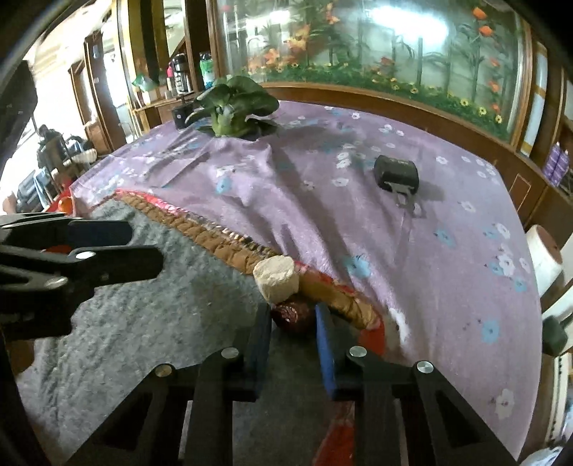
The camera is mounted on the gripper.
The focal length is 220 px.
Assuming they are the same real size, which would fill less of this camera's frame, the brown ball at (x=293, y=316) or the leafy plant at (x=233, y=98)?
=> the leafy plant
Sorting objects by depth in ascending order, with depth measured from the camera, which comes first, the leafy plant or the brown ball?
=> the brown ball
